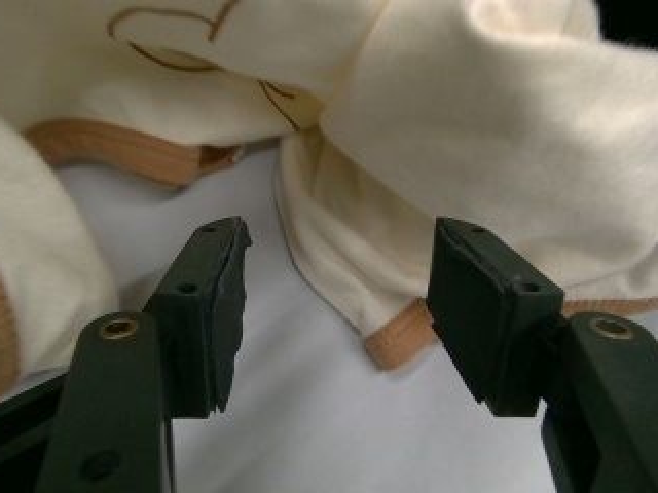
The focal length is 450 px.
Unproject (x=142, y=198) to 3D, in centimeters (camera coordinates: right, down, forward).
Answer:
(-6.0, -1.6, 14.2)

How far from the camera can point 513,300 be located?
0.07m

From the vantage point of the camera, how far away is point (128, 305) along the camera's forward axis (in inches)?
4.79

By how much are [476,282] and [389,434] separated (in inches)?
2.64

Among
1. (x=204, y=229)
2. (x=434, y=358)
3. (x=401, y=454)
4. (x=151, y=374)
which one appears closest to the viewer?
(x=151, y=374)

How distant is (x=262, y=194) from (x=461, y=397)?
9.5cm

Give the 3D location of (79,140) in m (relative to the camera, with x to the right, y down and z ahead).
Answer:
(-0.076, -0.032, 0.131)

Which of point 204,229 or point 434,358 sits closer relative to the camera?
point 204,229

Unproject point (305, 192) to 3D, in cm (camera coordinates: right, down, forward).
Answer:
(-0.9, -1.9, 16.0)

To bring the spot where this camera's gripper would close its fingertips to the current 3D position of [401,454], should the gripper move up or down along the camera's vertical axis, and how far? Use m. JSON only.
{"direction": "down", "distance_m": 0.051}

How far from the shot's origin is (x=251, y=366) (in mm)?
125

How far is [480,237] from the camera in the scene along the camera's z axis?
0.305 feet

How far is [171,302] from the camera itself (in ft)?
0.24

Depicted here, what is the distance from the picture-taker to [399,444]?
0.13m

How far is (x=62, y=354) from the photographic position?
3.77 inches

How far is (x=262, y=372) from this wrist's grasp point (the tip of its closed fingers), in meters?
0.04

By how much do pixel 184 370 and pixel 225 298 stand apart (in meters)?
0.02

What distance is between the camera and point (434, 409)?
138 mm

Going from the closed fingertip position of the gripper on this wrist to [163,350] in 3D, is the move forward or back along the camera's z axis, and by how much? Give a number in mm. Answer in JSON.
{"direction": "back", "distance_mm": 41}

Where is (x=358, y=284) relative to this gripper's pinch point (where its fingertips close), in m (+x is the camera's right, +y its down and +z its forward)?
(0.006, 0.005, 0.037)

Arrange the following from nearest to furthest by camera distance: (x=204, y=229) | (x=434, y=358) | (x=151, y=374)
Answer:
1. (x=151, y=374)
2. (x=204, y=229)
3. (x=434, y=358)

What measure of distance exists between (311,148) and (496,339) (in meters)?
0.11

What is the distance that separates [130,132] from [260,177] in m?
0.05

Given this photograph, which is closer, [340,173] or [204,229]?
[204,229]

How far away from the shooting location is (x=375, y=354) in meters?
0.14

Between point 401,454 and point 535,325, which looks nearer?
point 535,325
